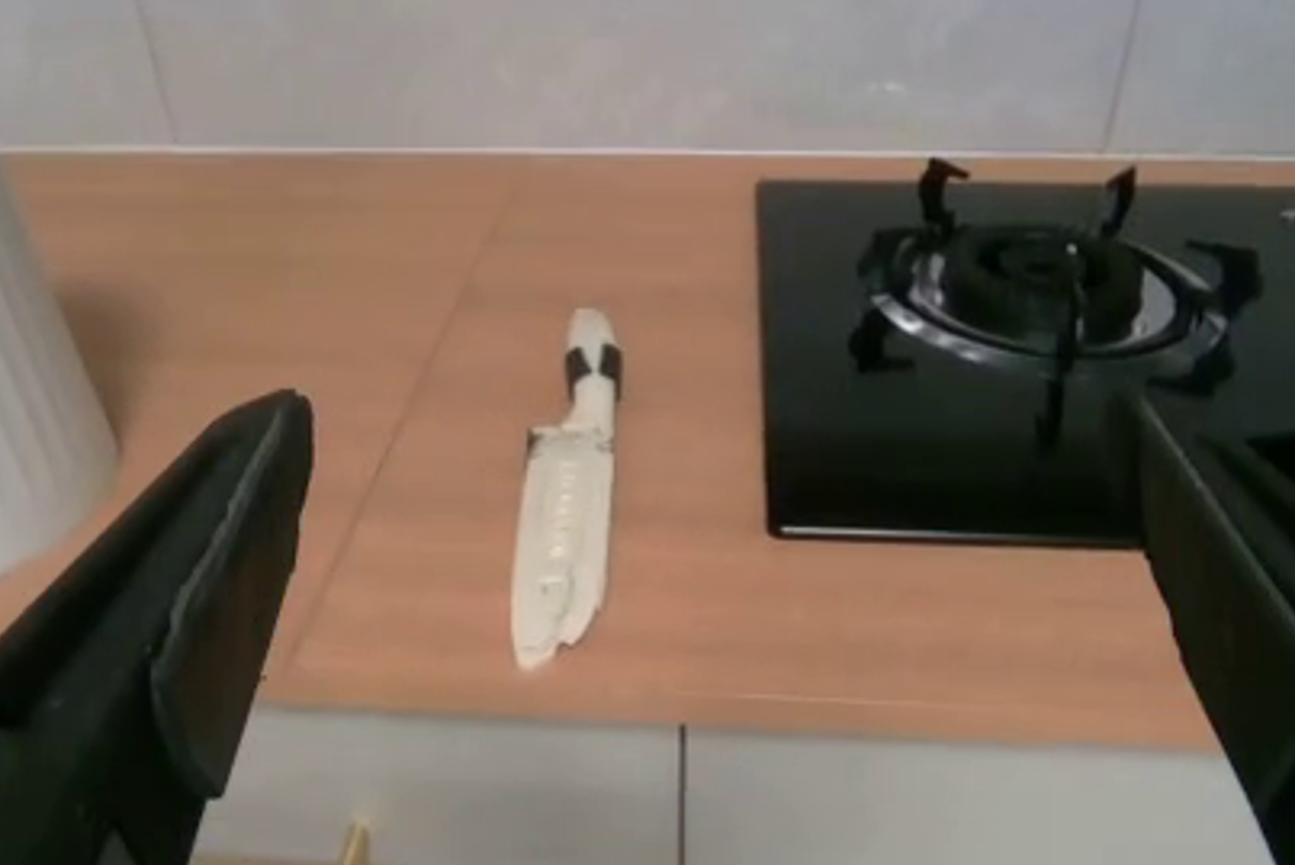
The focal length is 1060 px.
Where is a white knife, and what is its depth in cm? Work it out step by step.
Position in the image: (563, 509)
Opposite edges: (526, 486), (613, 493)
Size in the image = sqrt((613 - 526)^2 + (493 - 486)^2) = 87 px
Real size ≈ 4.0 cm
Distance from the camera = focal length * real size / size in the image = 1060 * 4.0 / 87 = 48.7 cm
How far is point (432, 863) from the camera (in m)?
0.564
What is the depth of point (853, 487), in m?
0.497
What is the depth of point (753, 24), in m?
0.871
